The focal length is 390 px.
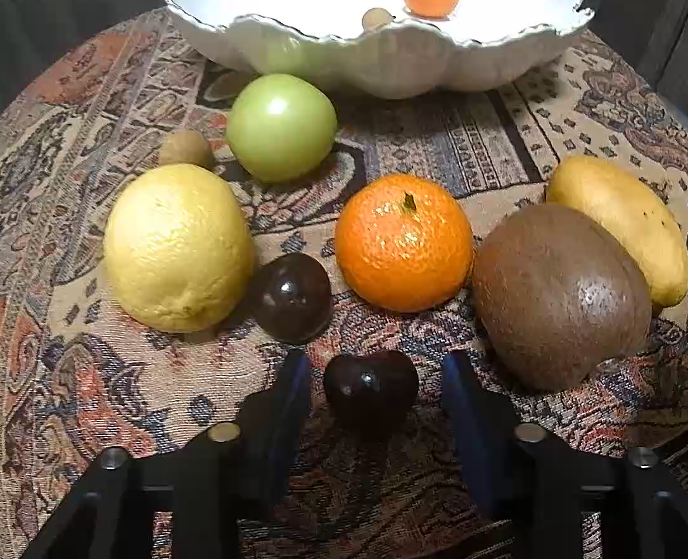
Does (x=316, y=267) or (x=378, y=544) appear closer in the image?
(x=378, y=544)

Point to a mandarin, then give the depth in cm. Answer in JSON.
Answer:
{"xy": [403, 242], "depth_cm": 11.5}

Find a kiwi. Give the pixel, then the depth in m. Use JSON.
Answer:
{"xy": [562, 296], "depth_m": 0.091}

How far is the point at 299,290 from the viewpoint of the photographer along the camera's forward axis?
124mm

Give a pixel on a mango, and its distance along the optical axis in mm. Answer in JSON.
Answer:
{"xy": [622, 223], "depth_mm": 117}

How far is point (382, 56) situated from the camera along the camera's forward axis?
0.14m

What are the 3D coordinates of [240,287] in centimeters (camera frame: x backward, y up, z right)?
(-12.1, -0.3, -3.3)

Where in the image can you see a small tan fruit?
(376,19)

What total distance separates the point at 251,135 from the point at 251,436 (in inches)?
4.49

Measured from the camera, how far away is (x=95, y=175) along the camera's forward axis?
0.595ft

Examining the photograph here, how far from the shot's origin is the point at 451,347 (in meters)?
0.13

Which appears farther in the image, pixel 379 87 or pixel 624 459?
pixel 379 87

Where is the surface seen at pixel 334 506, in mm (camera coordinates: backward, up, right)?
(-105, -70, -4)

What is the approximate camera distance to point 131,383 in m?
0.13

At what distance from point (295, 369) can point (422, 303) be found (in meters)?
0.05

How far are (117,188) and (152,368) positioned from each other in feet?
0.34

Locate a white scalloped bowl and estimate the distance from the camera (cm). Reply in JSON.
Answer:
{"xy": [508, 46], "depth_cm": 13.4}

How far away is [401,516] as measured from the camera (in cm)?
10.2

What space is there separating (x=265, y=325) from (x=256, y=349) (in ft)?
0.04

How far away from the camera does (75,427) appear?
0.12 metres

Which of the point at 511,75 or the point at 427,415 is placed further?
the point at 511,75

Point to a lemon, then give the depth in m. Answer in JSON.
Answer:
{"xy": [178, 249], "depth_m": 0.103}

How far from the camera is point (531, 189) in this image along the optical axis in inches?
6.50
